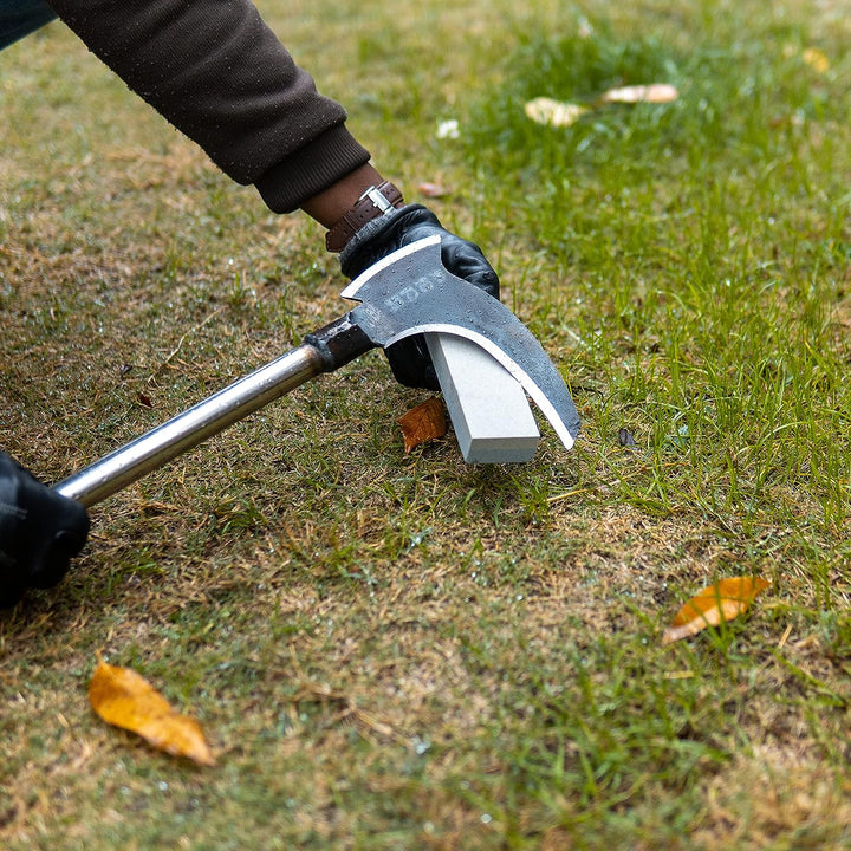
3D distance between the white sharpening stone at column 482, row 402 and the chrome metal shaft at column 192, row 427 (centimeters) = 19.1
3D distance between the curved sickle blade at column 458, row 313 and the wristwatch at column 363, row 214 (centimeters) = 12.0
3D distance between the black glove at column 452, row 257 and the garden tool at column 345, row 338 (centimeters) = 10.6
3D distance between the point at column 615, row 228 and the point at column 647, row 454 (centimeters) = 32.5
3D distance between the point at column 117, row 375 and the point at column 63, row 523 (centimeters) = 24.4
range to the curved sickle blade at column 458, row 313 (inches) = 35.5
